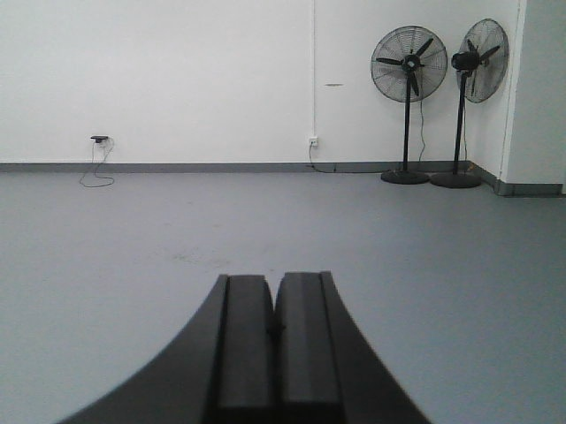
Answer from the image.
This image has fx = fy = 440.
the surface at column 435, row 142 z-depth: 3.79 m
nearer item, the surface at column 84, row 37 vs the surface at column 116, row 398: the surface at column 116, row 398
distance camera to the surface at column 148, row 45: 3.89 m
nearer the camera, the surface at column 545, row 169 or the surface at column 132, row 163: the surface at column 545, row 169
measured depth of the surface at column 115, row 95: 4.07 m
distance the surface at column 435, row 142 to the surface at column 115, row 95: 2.92 m
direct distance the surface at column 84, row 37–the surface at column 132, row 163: 1.20 m
